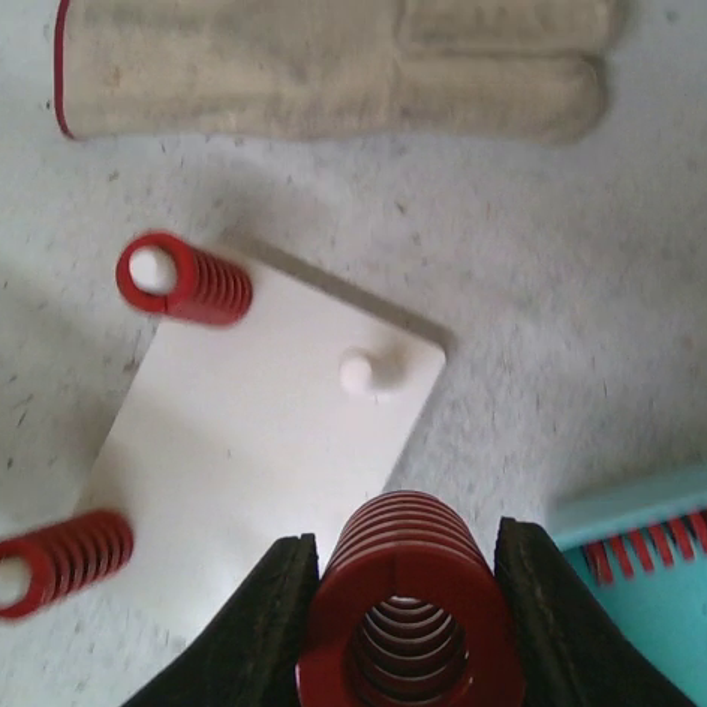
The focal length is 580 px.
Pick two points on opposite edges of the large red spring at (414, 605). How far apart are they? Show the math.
Real span ≈ 2.7 cm
Edges: (312, 605), (505, 605)
Span in pixels = 505 - 312 = 193 px
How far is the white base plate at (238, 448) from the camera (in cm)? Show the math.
Real span ≈ 15.5 cm
Edges: (164, 625), (326, 296)
Span in pixels = √((326 - 164)² + (625 - 296)²) = 367 px
Distance from the camera = focal length · real span / span in pixels = 580 · 15.5 / 367 = 24.5 cm
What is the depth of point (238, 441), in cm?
24.4
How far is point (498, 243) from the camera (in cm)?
24.9
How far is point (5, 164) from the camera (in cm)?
27.9
